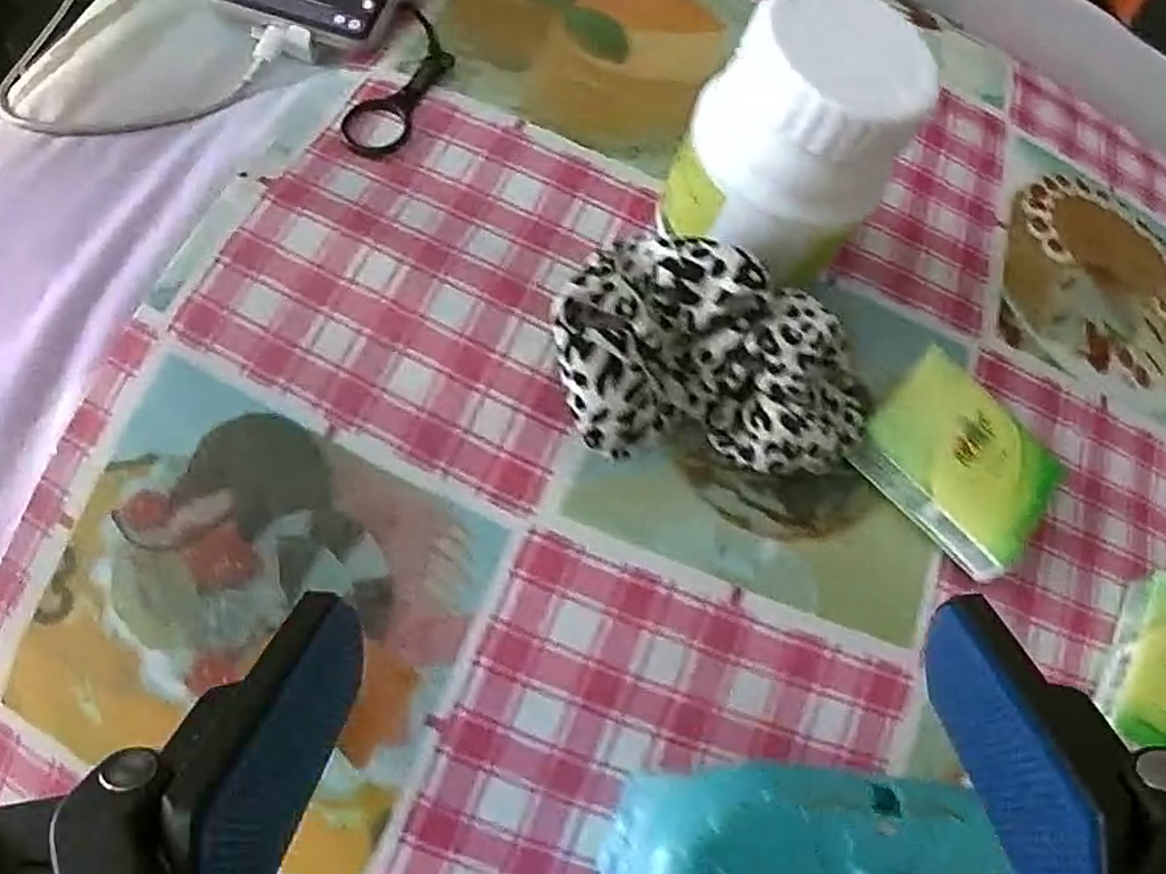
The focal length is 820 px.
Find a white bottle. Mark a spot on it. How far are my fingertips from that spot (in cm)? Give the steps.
Where the fingertips would meet: at (637, 599), depth ≈ 13.1 cm
White bottle: at (800, 130), depth ≈ 18.7 cm
Ahead = object depth - fingertip depth = 18.7 - 13.1 = 5.6 cm
Right of the fingertips ≈ 3.9 cm
Down from the fingertips ≈ -9.7 cm
Total distance = √(ahead² + right² + down²) = √(5.6² + 3.9² + (-9.7)²) = 11.9 cm
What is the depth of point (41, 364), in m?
0.20
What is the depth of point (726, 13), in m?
0.32
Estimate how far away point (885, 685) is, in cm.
22.4
